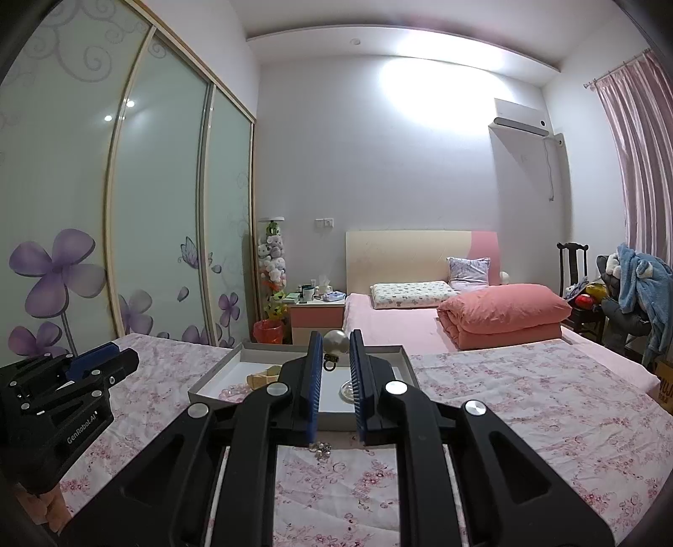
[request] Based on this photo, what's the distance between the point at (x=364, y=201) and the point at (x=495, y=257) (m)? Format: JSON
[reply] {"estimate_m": 1.39}
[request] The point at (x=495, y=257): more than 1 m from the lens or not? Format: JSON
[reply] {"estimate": true}
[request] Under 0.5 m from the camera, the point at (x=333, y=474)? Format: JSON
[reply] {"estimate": true}
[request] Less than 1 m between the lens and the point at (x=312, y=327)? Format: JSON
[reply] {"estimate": false}
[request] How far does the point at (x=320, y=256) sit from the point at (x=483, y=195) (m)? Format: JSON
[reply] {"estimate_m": 1.76}
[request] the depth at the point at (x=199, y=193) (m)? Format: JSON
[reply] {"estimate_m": 1.53}
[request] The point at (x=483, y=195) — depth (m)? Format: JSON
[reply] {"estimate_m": 2.23}
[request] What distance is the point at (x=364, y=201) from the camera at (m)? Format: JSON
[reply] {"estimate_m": 2.34}
